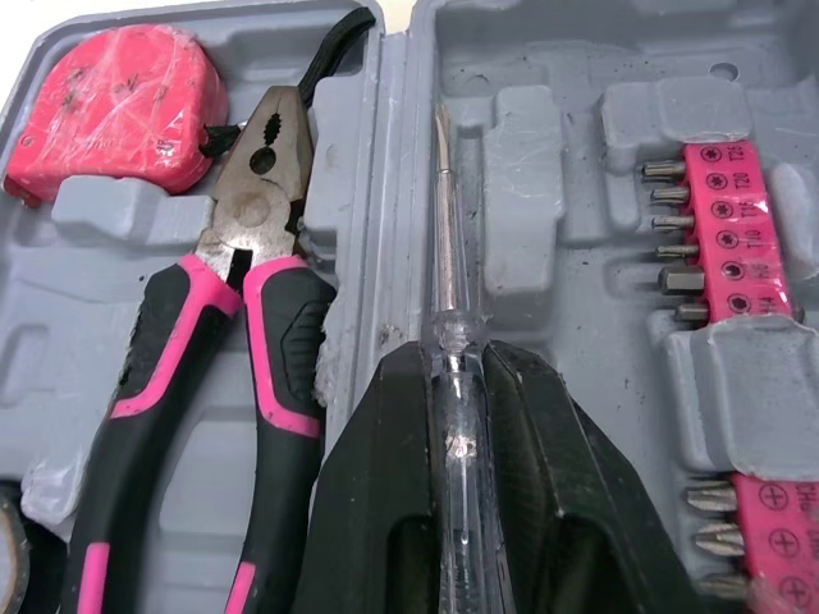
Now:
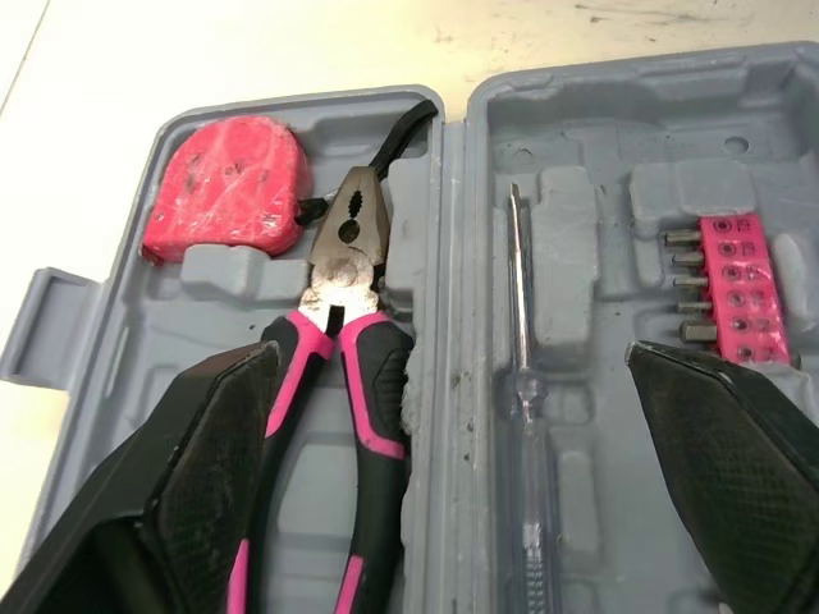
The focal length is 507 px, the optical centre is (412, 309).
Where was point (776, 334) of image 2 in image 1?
[776, 281]
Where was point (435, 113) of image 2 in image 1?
[372, 22]
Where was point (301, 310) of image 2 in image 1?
[198, 254]
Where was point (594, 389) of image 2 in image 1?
[554, 352]
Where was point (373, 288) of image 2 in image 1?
[288, 228]
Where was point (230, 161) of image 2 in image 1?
[122, 77]
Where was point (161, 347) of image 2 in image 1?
[30, 303]
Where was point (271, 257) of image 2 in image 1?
[169, 194]
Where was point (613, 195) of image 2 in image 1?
[582, 124]
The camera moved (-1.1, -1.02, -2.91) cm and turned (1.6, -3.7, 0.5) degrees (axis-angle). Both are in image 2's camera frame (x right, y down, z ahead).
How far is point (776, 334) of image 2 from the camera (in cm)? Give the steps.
Same point in image 1: (776, 281)
Lens distortion: small
Without the rotation = (776, 281) rotated by (-1.6, 3.7, -0.5) degrees = (827, 291)
Shift in x = 827 - 776 = 51 px
Pixels from centre = 827 - 412 = 415 px
Depth = (focal length × move right - pixels from centre × move ahead) / shift = (507 × (-1.1) - 415 × (-2.91)) / 51 = (-557.7 - (-1207.65)) / 51 = 649.95 / 51 = 12.7 cm
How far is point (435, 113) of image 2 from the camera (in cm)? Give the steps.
Same point in image 1: (372, 22)
Lens distortion: small
Without the rotation = (372, 22) rotated by (-1.6, 3.7, -0.5) degrees = (403, 41)
Shift in y = 41 - 113 = -72 px
Pixels from centre = 41 - 309 = -268 px
Depth = (focal length × move down - pixels from centre × move ahead) / shift = (507 × (-1.02) - (-268) × (-2.91)) / (-72) = (-517.14 - 779.88) / (-72) = -1297.02 / (-72) = 18.0 cm
